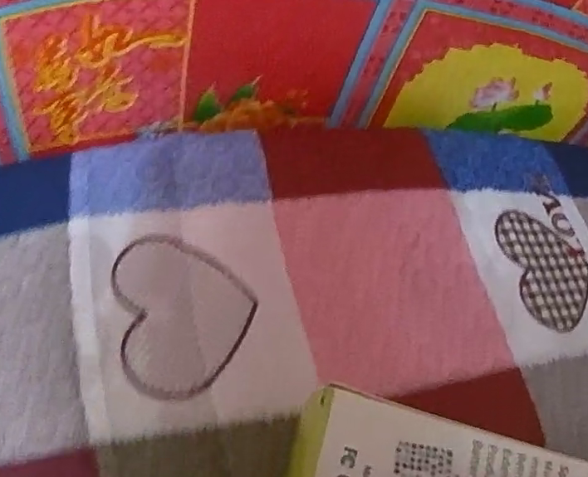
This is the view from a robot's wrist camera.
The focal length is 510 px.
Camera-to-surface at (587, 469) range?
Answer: 11.2 cm
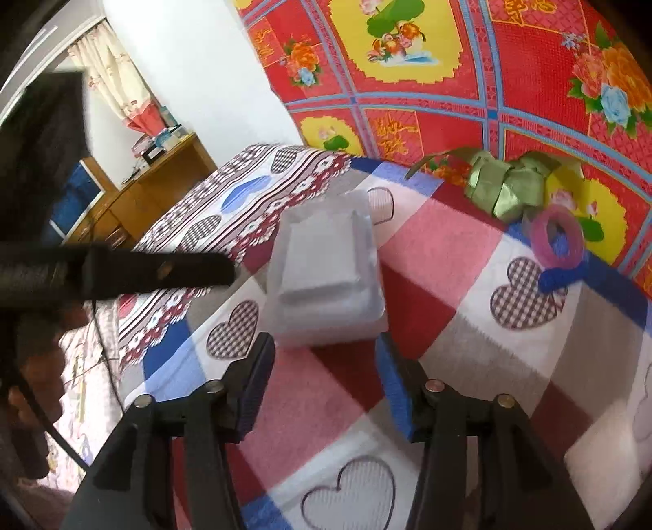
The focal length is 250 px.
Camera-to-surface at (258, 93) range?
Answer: 32.9 cm
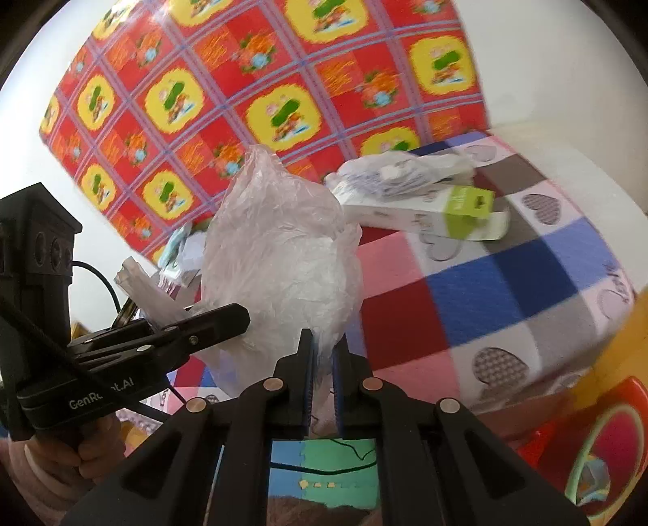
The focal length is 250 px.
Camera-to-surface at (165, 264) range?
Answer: 49.5 cm
